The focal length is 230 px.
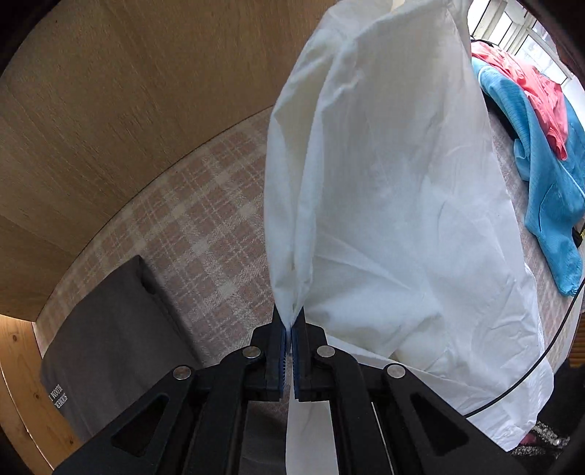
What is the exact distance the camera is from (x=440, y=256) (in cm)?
15.2

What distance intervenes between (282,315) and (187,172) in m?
0.14

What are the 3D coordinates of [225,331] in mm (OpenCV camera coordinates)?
(-42, 55, 136)

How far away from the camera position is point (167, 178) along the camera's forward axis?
161 millimetres

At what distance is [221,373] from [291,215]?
6.9 cm

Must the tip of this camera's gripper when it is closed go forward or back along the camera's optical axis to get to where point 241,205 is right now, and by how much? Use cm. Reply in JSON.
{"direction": "forward", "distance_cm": 2.4}

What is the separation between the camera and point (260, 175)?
0.526ft

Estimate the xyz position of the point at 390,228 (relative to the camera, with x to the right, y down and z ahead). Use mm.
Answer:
(74, -13, 153)

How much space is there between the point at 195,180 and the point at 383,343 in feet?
0.60

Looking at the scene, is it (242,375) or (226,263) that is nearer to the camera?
(242,375)

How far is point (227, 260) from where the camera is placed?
146 millimetres

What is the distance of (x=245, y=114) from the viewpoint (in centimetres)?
17.3

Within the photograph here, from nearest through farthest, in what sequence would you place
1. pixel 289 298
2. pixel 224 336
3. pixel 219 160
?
1. pixel 289 298
2. pixel 224 336
3. pixel 219 160

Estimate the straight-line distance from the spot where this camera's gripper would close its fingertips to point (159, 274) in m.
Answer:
0.10

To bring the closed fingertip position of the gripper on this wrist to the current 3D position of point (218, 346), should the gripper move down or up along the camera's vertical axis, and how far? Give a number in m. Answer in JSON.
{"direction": "down", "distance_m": 0.031}

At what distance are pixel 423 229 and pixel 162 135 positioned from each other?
0.723 ft

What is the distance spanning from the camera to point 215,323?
137 mm

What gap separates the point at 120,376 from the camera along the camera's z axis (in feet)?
0.34

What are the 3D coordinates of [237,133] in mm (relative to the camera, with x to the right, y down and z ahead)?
(-44, -96, 171)

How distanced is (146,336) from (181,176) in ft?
0.41

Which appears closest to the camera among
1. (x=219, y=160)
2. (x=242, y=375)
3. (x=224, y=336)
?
(x=242, y=375)

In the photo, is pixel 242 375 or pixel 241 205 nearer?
pixel 242 375

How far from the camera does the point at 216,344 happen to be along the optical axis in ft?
0.44

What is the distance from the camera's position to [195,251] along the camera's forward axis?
0.15 m

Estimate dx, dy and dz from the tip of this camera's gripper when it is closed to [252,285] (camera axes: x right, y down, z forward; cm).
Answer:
(-2.4, -1.0, 1.2)

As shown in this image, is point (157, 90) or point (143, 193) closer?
point (157, 90)

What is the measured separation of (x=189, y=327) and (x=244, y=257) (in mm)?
62
